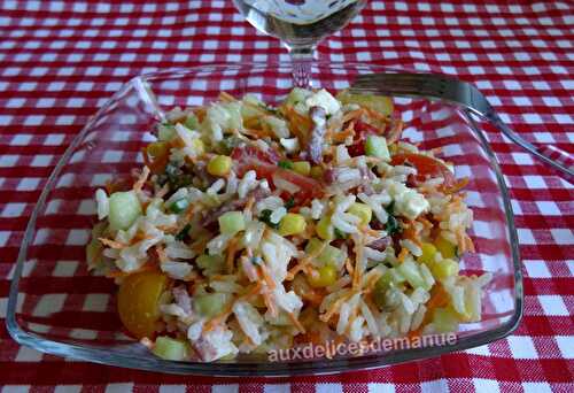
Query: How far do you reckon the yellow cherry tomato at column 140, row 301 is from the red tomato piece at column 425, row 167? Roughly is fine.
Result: 142 millimetres
